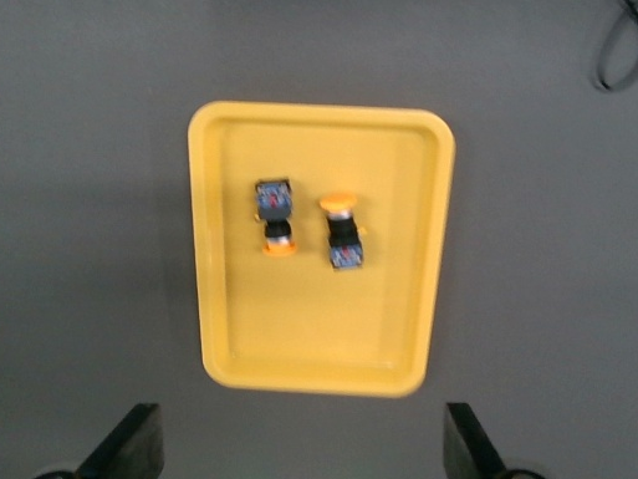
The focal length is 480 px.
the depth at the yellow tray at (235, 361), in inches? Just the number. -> 23.6
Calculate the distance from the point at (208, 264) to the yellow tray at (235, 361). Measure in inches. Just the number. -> 5.5
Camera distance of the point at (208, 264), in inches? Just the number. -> 21.3
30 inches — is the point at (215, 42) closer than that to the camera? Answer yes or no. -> yes
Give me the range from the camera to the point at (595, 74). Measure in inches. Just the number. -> 18.7
